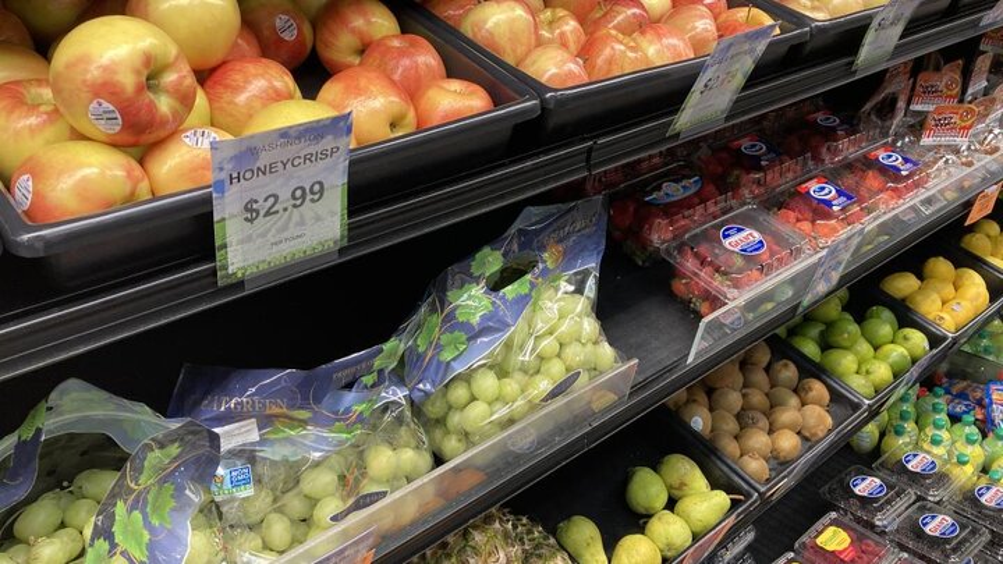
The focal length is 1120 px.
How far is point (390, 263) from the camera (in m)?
1.23
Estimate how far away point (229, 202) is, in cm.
71.6
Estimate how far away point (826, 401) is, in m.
1.58
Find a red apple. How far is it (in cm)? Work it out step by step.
Position in the image: (121, 81)
Endpoints: (53, 55), (191, 107)
Size in pixels = sqrt((191 - 53)**2 + (107 - 55)**2) = 147 px
Actual size ~ 9.7 cm
Depth = focal length * actual size / size in pixels = 1120 * 9.7 / 147 = 73.9 cm
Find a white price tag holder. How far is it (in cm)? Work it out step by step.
Position in the image: (279, 197)
Endpoints: (218, 279), (346, 114)
Size in pixels = sqrt((346 - 218)**2 + (279 - 114)**2) = 209 px
Actual size ~ 13.8 cm
Depth = focal length * actual size / size in pixels = 1120 * 13.8 / 209 = 74.0 cm
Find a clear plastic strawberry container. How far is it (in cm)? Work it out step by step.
Position in the image: (733, 258)
Endpoints: (672, 282), (801, 234)
Size in pixels = sqrt((801 - 672)**2 + (282 - 234)**2) = 138 px
Actual size ~ 16.5 cm
Depth = focal length * actual size / size in pixels = 1120 * 16.5 / 138 = 133.9 cm
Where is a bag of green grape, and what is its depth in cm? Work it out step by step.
Position in the image: (510, 326)
Endpoints: (429, 440), (602, 206)
Size in pixels = sqrt((602 - 429)**2 + (440 - 206)**2) = 291 px
Actual size ~ 27.3 cm
Depth = focal length * actual size / size in pixels = 1120 * 27.3 / 291 = 105.1 cm
